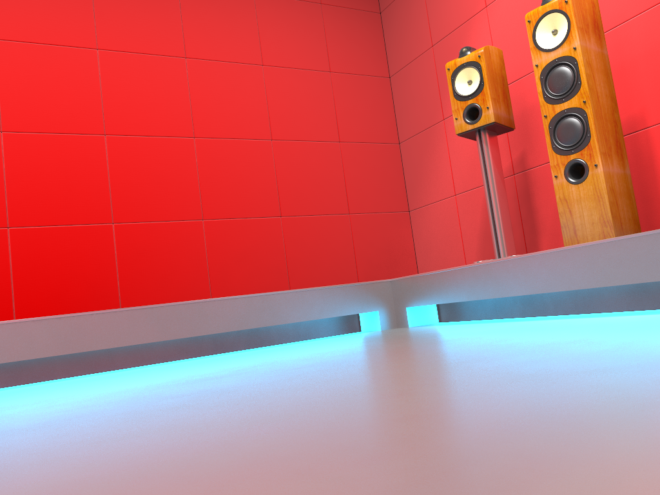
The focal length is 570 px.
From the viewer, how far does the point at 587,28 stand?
2253mm

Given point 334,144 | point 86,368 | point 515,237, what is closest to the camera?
point 86,368

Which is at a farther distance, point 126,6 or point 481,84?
point 126,6

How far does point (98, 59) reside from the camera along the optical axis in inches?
127

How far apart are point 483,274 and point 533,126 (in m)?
1.14

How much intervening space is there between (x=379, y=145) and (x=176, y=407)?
10.5 feet

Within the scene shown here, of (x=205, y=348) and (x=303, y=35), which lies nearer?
(x=205, y=348)

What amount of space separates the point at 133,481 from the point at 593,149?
2077 millimetres

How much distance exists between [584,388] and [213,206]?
2871 millimetres

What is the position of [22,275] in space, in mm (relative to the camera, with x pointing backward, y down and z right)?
(-2874, 141, -1544)

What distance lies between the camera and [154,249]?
10.5 ft

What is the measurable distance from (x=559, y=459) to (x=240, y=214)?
3111 mm

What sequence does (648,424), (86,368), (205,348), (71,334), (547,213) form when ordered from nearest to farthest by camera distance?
(648,424), (71,334), (86,368), (205,348), (547,213)

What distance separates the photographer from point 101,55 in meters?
3.22

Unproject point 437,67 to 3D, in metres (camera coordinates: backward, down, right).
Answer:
(-3.71, -1.17, 0.70)

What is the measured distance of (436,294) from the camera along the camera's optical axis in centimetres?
264

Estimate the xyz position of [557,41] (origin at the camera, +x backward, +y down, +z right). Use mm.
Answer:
(-2269, -818, 905)

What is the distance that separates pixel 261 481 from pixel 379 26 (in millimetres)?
4149

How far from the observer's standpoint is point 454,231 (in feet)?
12.0

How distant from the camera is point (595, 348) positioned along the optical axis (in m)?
1.14

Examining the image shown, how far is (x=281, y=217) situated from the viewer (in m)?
3.60

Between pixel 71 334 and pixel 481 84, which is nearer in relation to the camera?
pixel 71 334

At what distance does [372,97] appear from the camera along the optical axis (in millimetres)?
4078
